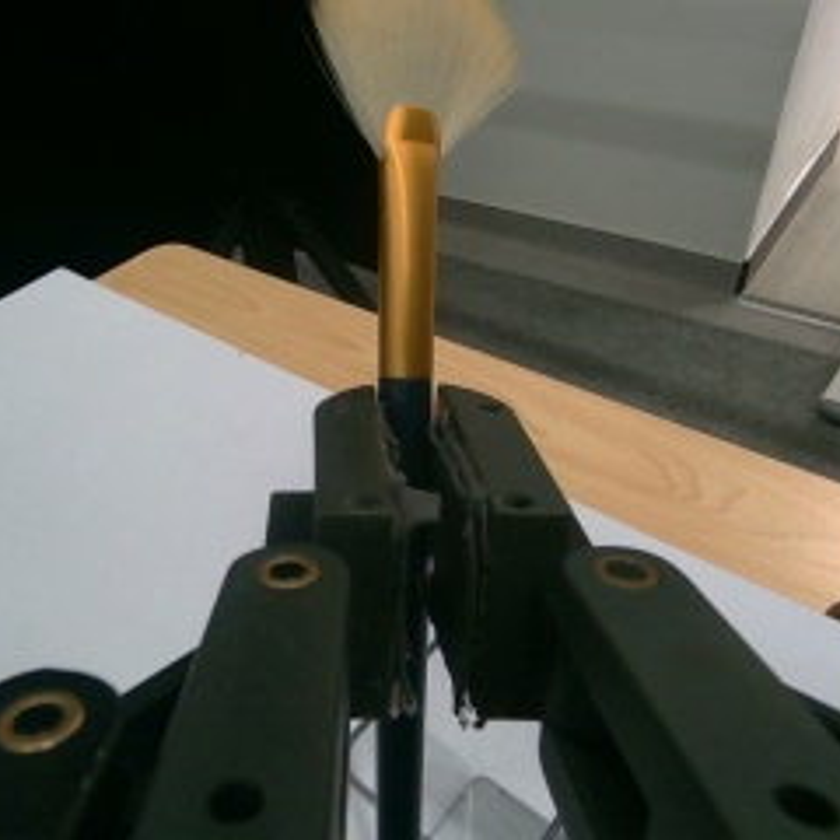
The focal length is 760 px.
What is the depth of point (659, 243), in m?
1.615
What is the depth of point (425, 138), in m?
0.096
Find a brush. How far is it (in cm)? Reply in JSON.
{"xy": [421, 54], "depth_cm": 9.7}
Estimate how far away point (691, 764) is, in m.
0.050
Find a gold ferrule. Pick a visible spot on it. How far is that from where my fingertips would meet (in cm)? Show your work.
Where the fingertips would meet: pixel (394, 463), depth ≈ 11.2 cm
Gold ferrule: pixel (411, 138), depth ≈ 9.5 cm
Ahead = object depth - fingertip depth = 9.5 - 11.2 = -1.7 cm
Right of the fingertips ≈ 0.1 cm
Down from the fingertips ≈ -4.2 cm
Total distance = √(ahead² + right² + down²) = √((-1.7)² + 0.1² + (-4.2)²) = 4.5 cm
